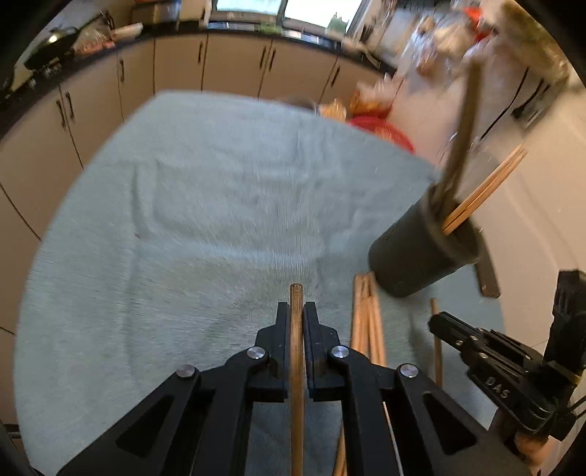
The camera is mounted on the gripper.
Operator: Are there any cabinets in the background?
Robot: Yes, pale ones.
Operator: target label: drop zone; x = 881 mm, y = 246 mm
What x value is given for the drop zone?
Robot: The x value given for the drop zone is 881 mm.
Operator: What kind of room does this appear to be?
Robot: It looks like a kitchen, with cabinets and counters around a table.
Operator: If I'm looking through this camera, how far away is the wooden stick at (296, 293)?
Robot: 5.1 inches
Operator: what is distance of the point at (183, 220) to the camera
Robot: 7.5 inches
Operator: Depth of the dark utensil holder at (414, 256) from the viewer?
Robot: 6.7 inches
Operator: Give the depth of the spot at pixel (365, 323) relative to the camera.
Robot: 7.5 inches
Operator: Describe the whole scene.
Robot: A black gripper is at the bottom of the view, with thin wooden sticks near its jaws and a large blue-grey surface beyond it. A dark cup with sticks in it is on the right, close to another camera. Pale cabinets with dark handles and some blurry clutter are in the background.
